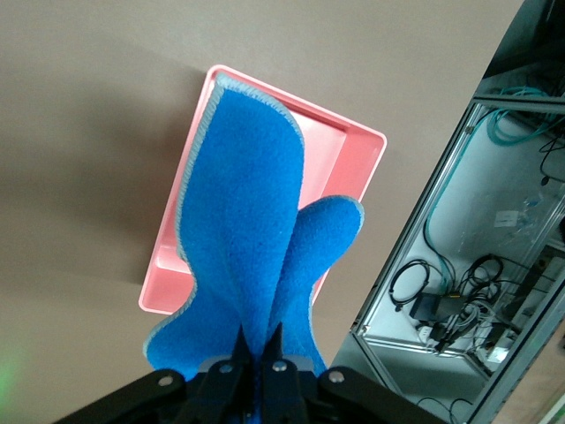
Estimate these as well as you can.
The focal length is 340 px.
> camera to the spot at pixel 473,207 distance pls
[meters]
Approx. 1.54 m
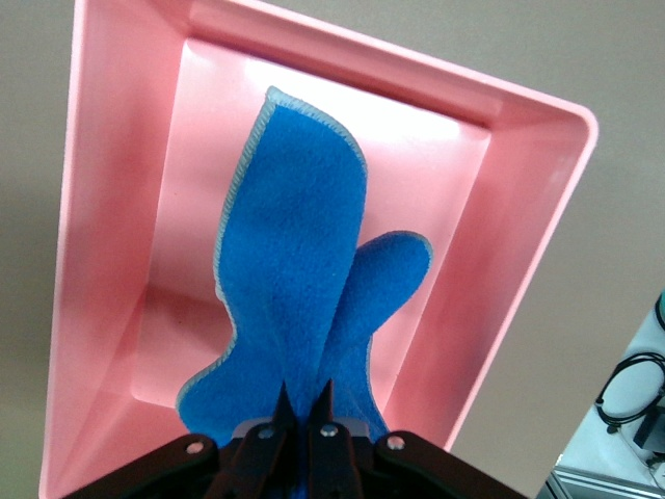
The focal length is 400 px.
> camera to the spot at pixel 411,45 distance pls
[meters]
Approx. 0.27 m
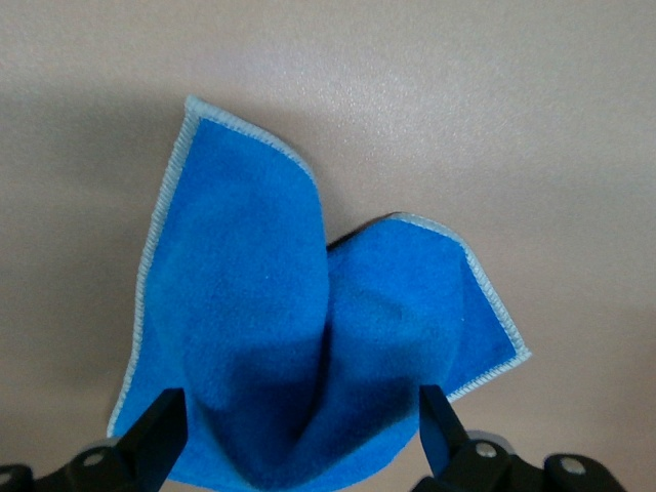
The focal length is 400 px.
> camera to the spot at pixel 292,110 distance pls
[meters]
Approx. 0.16 m
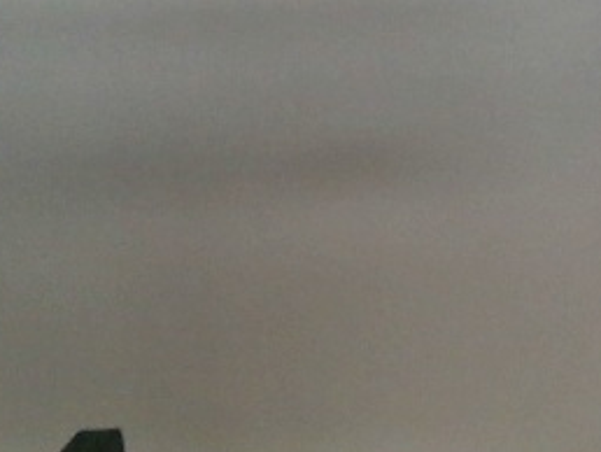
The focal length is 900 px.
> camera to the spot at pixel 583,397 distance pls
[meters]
Approx. 0.70 m
